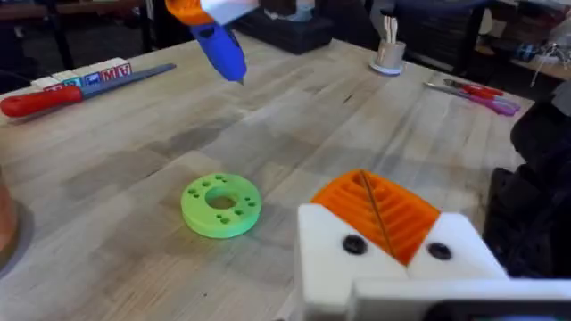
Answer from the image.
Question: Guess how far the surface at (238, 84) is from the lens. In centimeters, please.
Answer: ~64.6 centimeters

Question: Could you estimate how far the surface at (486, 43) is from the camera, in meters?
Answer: ~1.713 meters

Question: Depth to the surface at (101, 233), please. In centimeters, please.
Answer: ~33.3 centimeters

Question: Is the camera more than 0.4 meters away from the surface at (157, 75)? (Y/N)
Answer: Y

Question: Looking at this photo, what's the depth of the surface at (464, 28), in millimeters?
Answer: ~1516 millimeters

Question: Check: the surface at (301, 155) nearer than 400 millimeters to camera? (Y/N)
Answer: N

